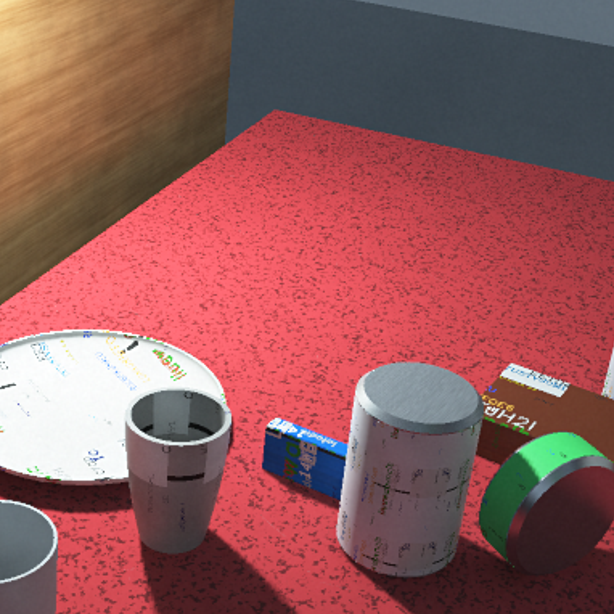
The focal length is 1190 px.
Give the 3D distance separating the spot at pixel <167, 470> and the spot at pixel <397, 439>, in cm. 12.9
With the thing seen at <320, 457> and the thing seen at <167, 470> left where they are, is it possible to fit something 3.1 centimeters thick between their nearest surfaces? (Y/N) Y.
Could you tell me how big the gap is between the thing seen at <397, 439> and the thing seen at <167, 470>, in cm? 7.0
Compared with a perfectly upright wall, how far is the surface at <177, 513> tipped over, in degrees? 8
